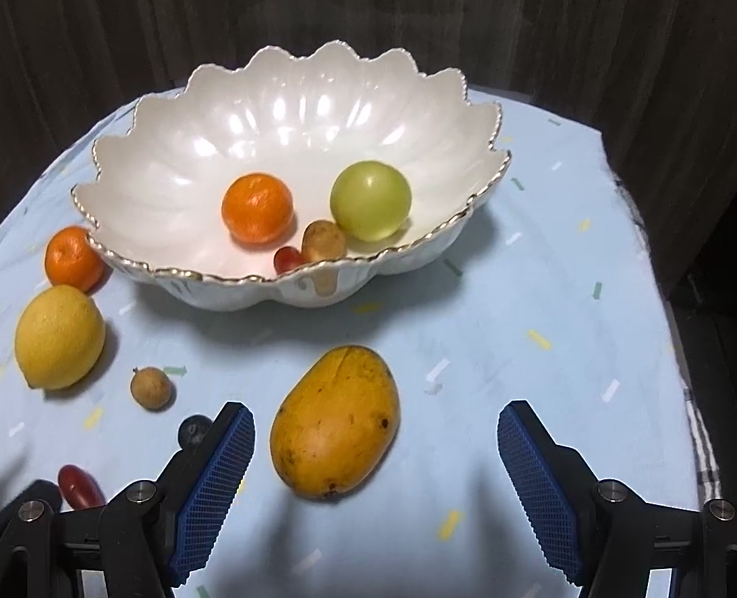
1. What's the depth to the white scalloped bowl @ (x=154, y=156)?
11.2 in
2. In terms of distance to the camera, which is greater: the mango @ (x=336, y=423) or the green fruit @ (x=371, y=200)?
the green fruit
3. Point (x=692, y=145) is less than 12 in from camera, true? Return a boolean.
false
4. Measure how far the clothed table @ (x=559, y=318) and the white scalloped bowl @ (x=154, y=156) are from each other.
12.3 in
